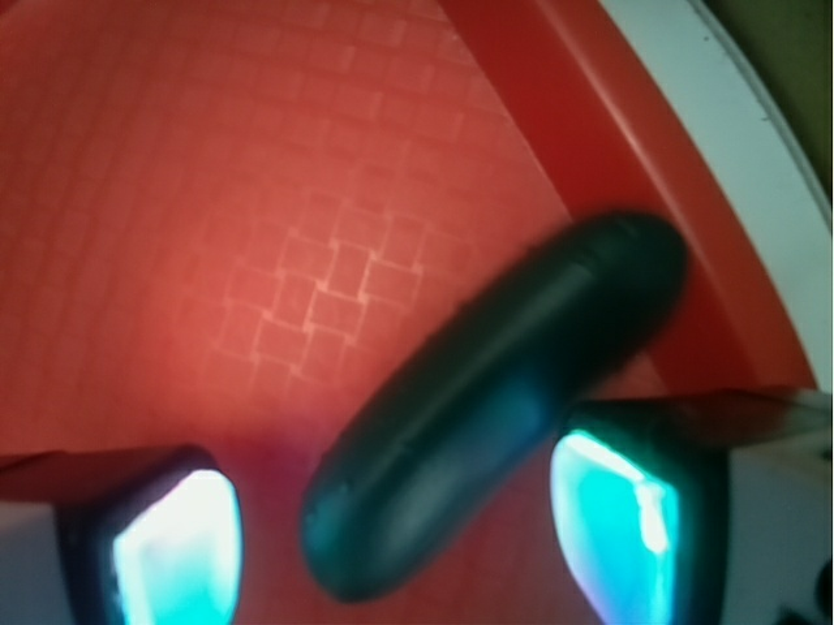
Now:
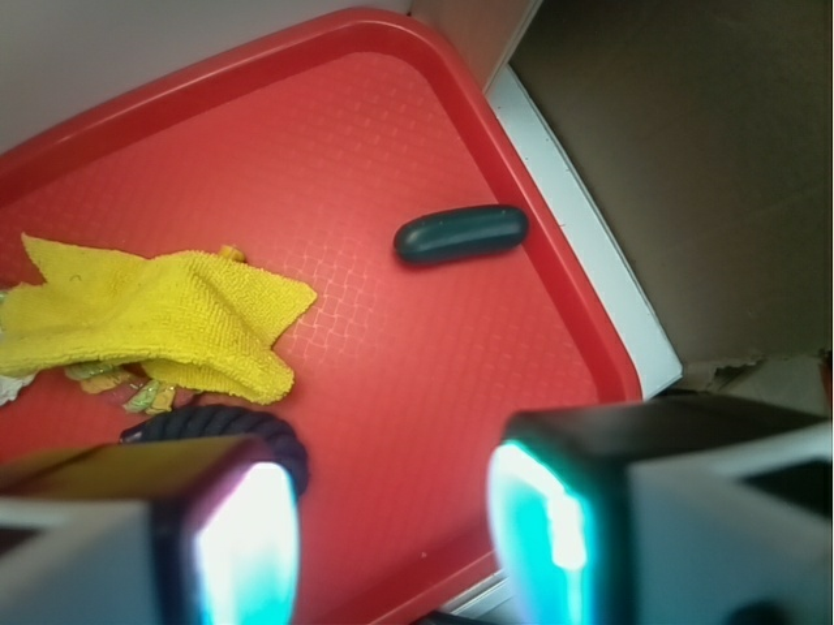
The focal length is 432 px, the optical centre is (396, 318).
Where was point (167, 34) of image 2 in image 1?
out of view
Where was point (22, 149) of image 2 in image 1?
out of view
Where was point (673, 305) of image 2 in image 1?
out of view
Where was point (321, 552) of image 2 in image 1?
out of view
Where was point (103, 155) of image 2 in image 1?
out of view
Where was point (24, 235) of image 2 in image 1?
out of view
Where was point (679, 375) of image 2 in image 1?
out of view
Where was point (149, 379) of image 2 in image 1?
out of view
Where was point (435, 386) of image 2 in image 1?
out of view
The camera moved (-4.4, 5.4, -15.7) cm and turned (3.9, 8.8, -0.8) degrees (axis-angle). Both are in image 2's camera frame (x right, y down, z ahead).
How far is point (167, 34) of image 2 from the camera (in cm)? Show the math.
Match in image 1: out of view, so can't triangulate
Depth by eye ~ 20.8 cm
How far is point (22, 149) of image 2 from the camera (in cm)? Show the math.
Match in image 1: out of view, so can't triangulate
Depth by eye ~ 20.9 cm
